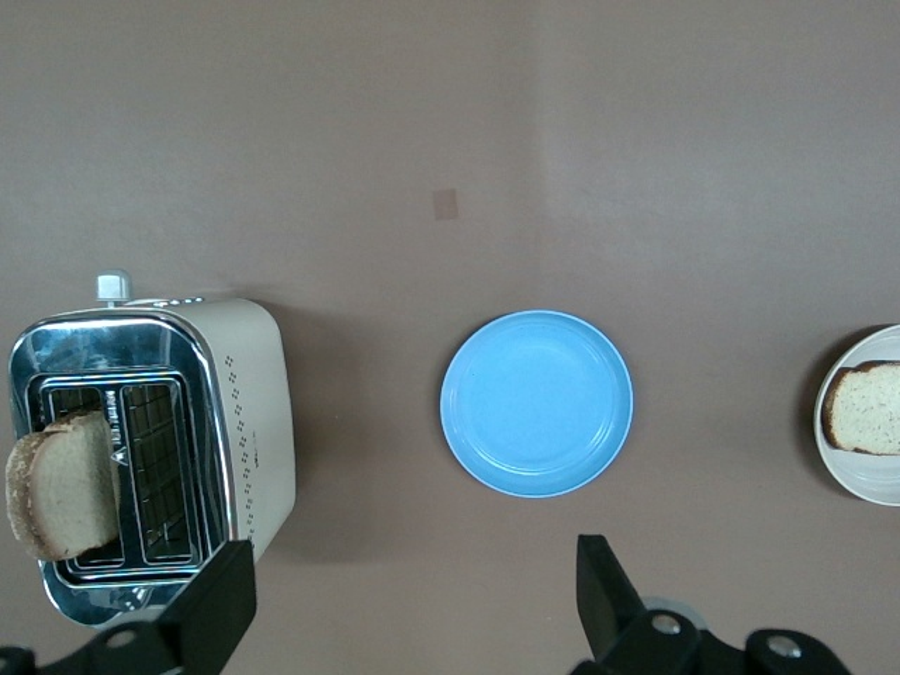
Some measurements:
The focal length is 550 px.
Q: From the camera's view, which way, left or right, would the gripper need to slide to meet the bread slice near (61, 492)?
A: left
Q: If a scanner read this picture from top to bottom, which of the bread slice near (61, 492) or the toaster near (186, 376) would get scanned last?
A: the bread slice
